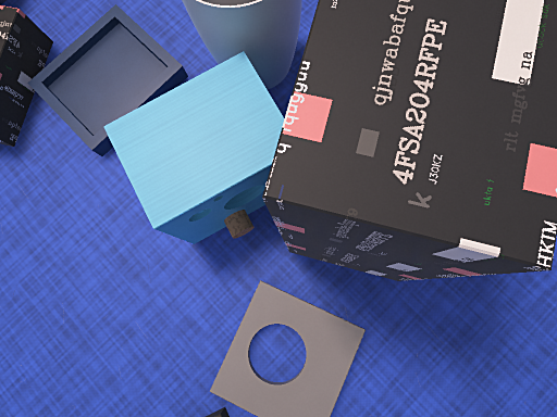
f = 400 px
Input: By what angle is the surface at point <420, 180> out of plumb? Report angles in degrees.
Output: 90
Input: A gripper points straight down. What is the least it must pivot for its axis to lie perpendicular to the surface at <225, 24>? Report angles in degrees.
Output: 89
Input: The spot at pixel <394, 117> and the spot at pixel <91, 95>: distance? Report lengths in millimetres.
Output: 316
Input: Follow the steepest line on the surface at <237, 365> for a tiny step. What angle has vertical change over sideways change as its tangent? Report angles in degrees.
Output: 0
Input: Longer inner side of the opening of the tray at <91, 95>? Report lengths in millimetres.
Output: 88
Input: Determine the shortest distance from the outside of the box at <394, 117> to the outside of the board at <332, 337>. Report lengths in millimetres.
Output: 30
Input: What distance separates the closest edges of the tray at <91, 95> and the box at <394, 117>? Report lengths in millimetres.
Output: 133
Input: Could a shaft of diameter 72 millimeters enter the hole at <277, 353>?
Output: No
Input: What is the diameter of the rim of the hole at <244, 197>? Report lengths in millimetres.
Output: 33
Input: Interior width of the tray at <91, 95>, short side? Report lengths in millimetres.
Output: 73
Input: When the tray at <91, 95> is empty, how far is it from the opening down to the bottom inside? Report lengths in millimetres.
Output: 9
